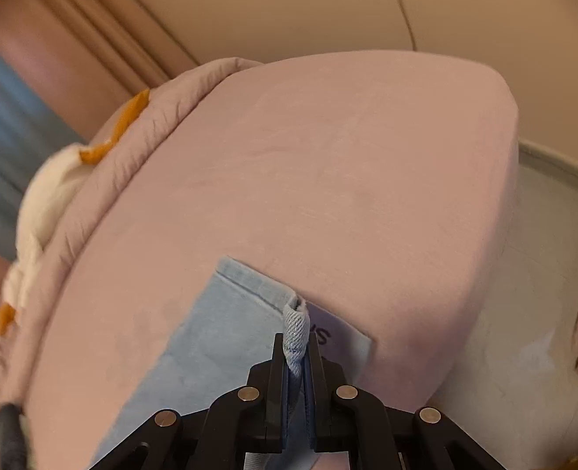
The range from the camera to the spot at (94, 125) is 107.0 centimeters.
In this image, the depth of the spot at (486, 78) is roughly 23.7 centimeters.
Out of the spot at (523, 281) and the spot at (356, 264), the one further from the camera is the spot at (523, 281).
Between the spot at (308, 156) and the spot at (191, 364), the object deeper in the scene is the spot at (308, 156).
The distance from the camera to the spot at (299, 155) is 28.1 centimeters.
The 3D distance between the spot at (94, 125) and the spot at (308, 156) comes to 141.1 centimeters.
